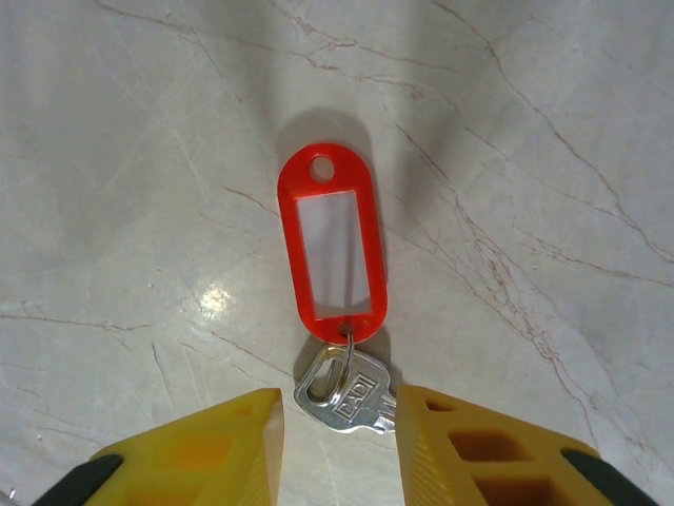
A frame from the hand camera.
[INFO] camera depth of the spot at x=133, y=85: 10 cm.
[INFO] depth to the key at x=348, y=393: 11 cm.
[INFO] sensor-to-spot at x=583, y=300 distance: 10 cm.
[INFO] distance from camera to the spot at x=59, y=66: 10 cm.
[INFO] proximity winner the spot at x=578, y=151 vs the spot at x=85, y=241: The spot at x=578, y=151.
[INFO] the spot at x=516, y=169 depth (from camera): 9 cm.
[INFO] depth at the spot at x=27, y=74: 10 cm.
